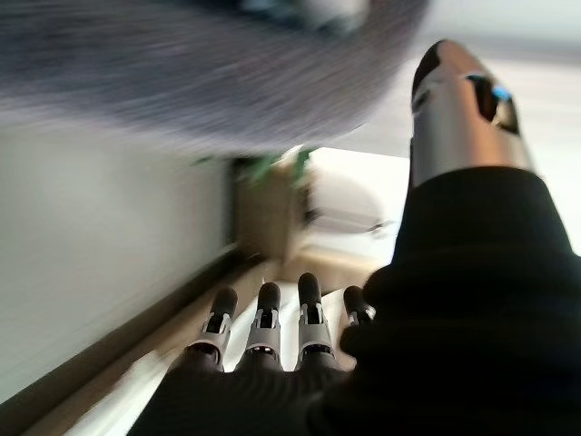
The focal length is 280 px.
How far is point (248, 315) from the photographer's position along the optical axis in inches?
49.61
